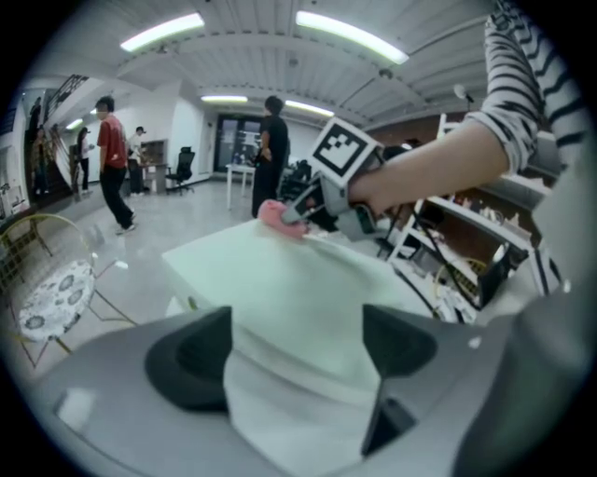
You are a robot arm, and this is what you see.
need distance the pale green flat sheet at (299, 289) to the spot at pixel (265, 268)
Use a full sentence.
The distance separating the pale green flat sheet at (299, 289) and the spot at pixel (265, 268) is roughly 5.2 centimeters.
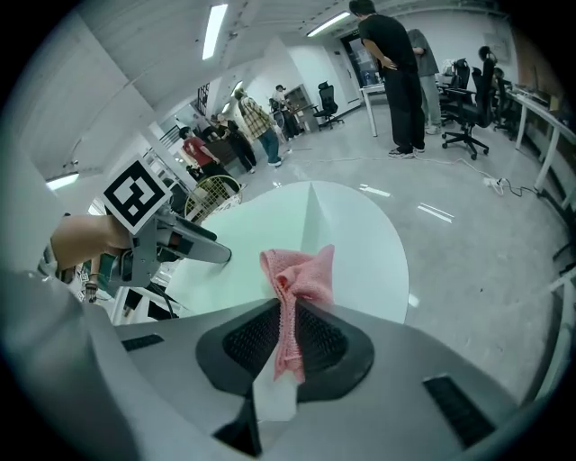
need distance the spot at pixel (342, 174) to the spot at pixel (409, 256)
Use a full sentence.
The distance separating the spot at pixel (342, 174) and the spot at pixel (409, 256) is roughly 112.1 centimeters.
